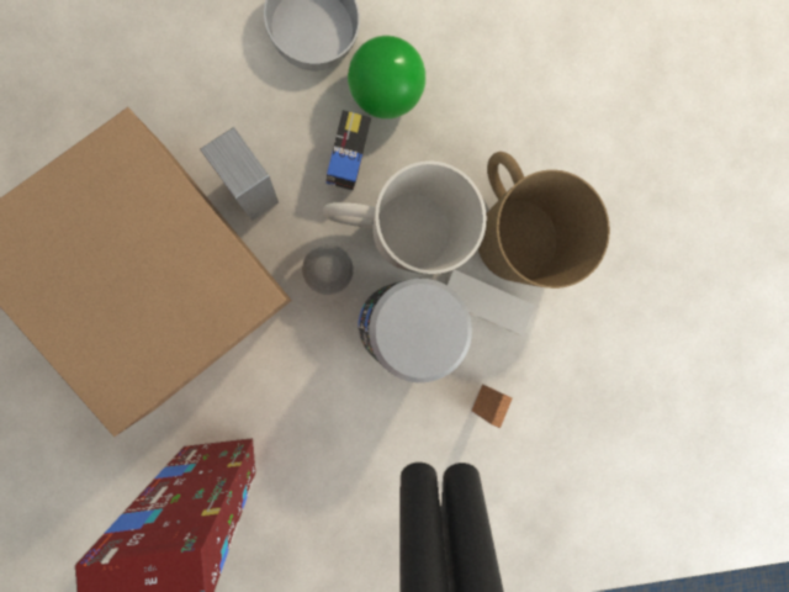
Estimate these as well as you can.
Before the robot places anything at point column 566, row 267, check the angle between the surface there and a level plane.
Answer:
Approx. 84°
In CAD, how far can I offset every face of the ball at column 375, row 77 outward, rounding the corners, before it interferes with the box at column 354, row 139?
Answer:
Approx. 0.5cm
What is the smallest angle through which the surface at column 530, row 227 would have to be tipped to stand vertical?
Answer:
Approx. 90°
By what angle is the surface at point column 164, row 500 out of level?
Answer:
Approx. 90°
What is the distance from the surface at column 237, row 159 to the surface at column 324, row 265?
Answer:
Approx. 11.0cm
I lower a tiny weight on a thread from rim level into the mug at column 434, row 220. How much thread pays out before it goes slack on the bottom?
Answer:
Approx. 8.0cm
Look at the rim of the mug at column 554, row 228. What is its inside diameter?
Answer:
Approx. 9.0cm
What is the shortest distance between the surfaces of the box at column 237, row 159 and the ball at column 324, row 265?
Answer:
Approx. 5.1cm
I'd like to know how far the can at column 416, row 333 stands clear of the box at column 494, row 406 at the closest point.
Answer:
Approx. 5.6cm
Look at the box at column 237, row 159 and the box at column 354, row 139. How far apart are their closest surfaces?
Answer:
Approx. 4.4cm
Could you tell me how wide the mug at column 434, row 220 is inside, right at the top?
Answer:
Approx. 8.0cm
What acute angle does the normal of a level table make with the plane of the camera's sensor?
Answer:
Approx. 82°
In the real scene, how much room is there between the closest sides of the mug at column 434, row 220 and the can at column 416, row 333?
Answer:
Approx. 0.5cm
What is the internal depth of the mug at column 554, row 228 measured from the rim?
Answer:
Approx. 7.9cm
